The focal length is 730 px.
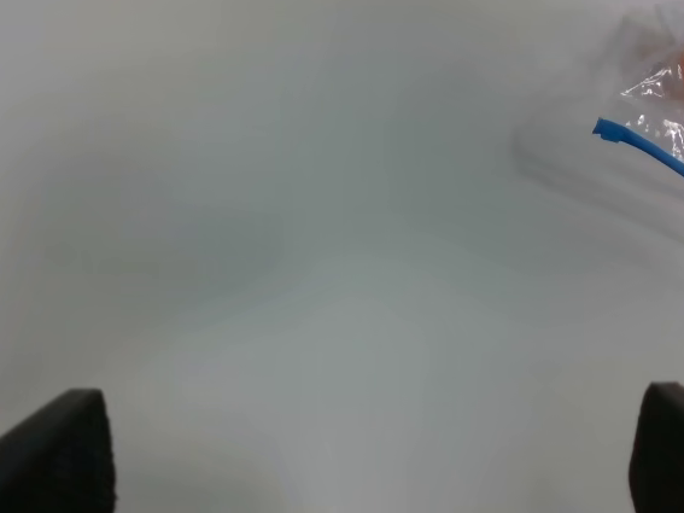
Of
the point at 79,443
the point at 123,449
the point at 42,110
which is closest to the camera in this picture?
the point at 79,443

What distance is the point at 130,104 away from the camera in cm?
51.3

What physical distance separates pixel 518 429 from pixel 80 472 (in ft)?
1.064

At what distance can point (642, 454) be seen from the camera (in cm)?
12.1

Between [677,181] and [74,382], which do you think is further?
[677,181]

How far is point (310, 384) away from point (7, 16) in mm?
369

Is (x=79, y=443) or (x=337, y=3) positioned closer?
(x=79, y=443)

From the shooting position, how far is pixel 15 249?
1.443ft

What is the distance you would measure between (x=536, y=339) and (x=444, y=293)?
0.197 ft

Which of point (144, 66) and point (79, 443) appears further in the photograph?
point (144, 66)

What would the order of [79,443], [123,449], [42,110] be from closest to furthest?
[79,443] < [123,449] < [42,110]

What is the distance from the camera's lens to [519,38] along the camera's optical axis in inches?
23.16

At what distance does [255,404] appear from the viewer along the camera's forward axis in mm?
395

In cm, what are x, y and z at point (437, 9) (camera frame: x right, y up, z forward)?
(7.8, 20.2, 60.0)

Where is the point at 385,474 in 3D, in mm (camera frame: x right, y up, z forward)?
(22, -113, 378)

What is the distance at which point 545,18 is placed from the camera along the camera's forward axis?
1.986 ft

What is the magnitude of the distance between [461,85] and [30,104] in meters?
0.305

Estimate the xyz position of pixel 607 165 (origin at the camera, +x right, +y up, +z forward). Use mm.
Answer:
(188, 64, 516)

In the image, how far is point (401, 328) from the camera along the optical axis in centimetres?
42.8

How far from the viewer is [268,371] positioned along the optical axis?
40.6 cm

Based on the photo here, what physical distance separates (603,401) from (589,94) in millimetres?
254

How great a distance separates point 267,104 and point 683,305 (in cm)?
30.8

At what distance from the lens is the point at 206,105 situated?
51.9cm
